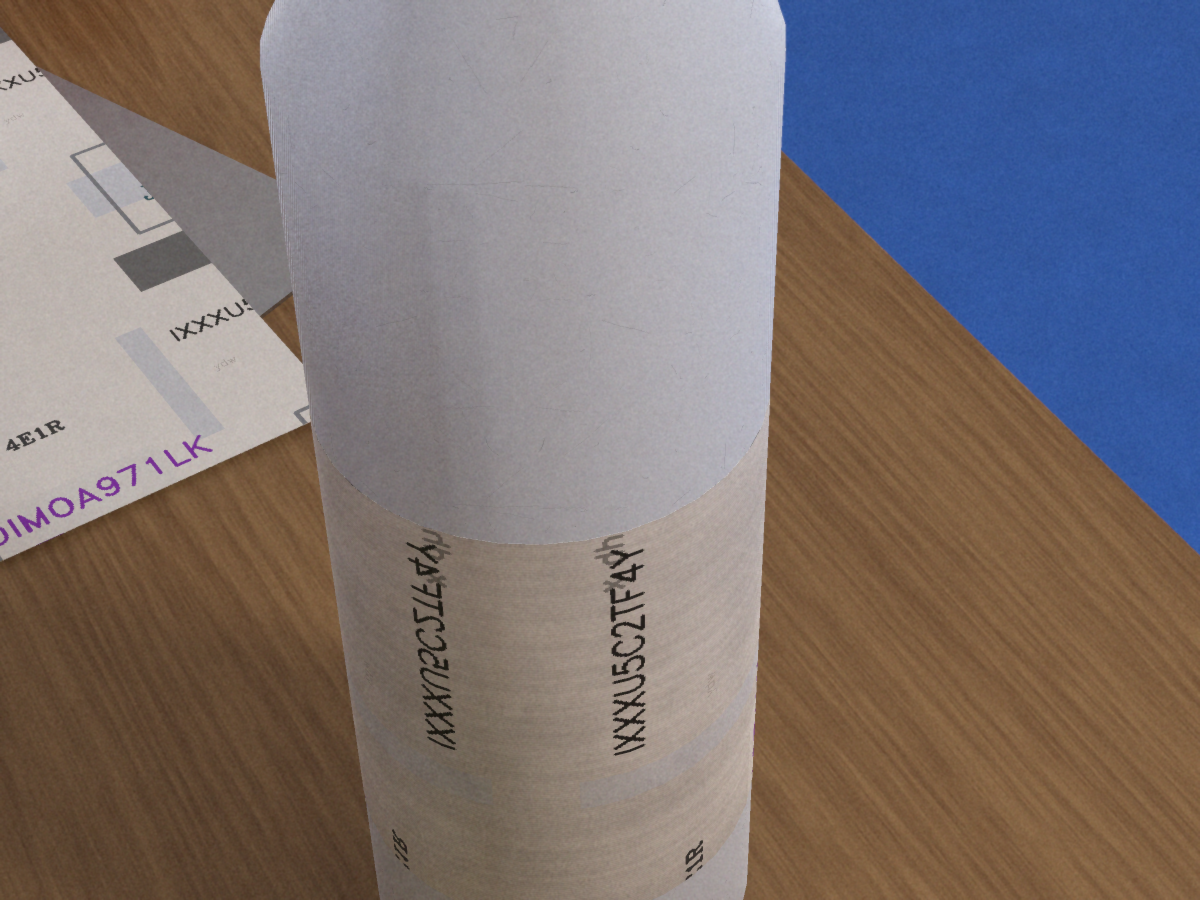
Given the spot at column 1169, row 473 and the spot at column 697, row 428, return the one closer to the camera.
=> the spot at column 697, row 428
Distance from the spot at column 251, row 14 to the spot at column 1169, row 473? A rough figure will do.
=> 111 cm
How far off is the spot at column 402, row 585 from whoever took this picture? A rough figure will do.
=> 42 cm
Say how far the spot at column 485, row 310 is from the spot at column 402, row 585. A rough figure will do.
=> 8 cm
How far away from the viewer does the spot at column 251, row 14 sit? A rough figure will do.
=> 81 cm
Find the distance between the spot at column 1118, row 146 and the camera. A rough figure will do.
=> 206 cm
